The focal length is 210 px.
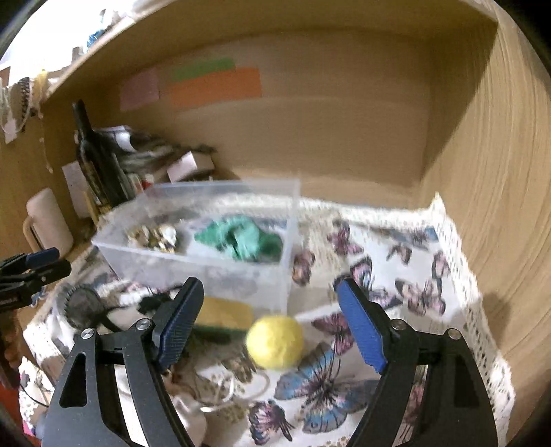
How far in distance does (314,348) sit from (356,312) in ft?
0.360

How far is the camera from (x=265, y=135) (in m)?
0.379

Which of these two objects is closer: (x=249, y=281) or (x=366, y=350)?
(x=366, y=350)

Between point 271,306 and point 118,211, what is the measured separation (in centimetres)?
31.0

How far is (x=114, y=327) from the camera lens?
0.154 metres

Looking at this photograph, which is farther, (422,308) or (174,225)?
(174,225)

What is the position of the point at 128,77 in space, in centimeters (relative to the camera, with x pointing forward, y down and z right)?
(33.3, -36.9, -34.8)

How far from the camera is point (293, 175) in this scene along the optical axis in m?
0.411

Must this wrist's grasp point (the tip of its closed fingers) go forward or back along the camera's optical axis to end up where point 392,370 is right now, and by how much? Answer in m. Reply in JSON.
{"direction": "back", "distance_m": 0.082}

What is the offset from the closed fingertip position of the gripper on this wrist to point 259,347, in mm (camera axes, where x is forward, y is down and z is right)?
(11, 53, -10)

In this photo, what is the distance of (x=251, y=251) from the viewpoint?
0.237m

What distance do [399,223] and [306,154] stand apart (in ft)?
0.687

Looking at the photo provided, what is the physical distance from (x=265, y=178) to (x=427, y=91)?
37.2cm

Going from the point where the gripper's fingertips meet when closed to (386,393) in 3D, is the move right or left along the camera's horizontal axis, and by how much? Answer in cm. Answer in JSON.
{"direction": "right", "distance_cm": 3.2}

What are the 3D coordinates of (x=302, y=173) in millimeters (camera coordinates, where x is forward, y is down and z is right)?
(404, -107, 63)

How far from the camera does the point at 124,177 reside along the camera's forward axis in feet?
1.145

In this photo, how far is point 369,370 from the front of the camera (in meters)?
0.138

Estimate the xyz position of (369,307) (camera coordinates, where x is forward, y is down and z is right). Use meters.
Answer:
(0.081, 0.035, 0.044)

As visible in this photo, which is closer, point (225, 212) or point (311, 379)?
point (311, 379)

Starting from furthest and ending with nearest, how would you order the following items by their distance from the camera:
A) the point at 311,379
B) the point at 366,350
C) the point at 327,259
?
1. the point at 327,259
2. the point at 311,379
3. the point at 366,350

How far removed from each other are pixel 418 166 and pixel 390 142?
76 millimetres

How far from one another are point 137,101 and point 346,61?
0.467 metres

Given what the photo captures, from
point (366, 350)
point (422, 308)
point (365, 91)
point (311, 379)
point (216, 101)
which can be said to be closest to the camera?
point (366, 350)

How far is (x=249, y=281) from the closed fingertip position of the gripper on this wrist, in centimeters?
5.2

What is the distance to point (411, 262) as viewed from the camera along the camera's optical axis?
21.9 centimetres

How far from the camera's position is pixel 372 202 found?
39.6 cm

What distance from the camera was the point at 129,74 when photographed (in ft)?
1.065
